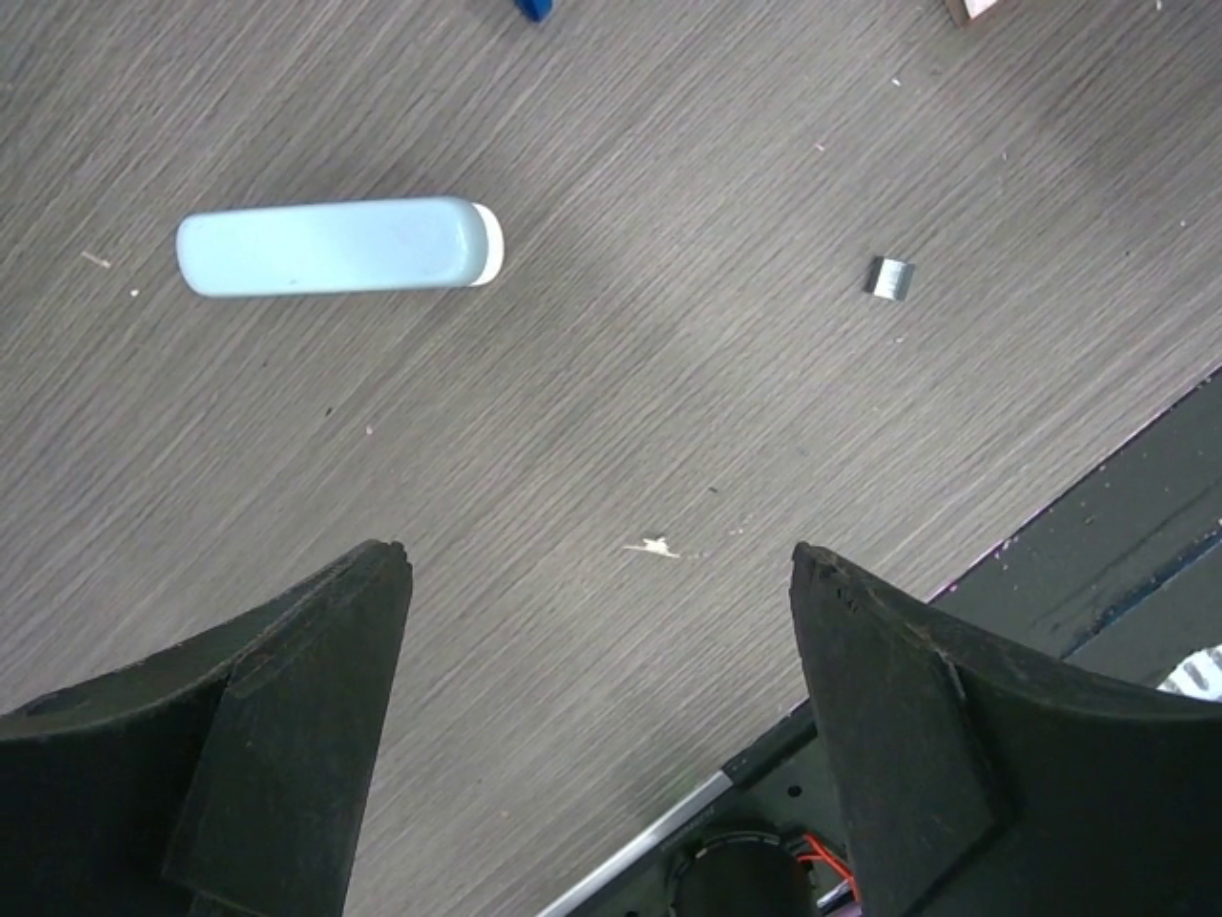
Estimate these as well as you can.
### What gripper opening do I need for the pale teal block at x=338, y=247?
approx. 0.028 m

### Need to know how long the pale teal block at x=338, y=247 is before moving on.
approx. 0.109 m

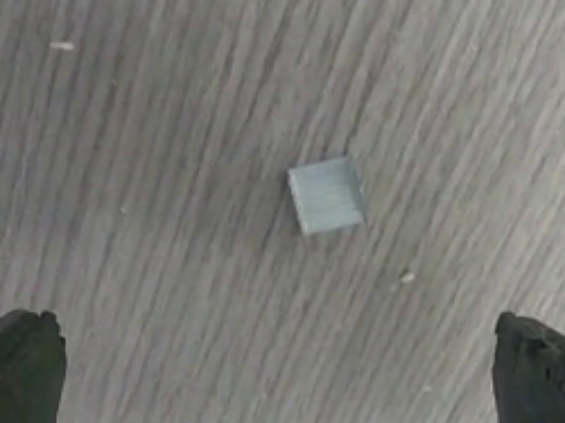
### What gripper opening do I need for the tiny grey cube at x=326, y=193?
approx. 0.013 m

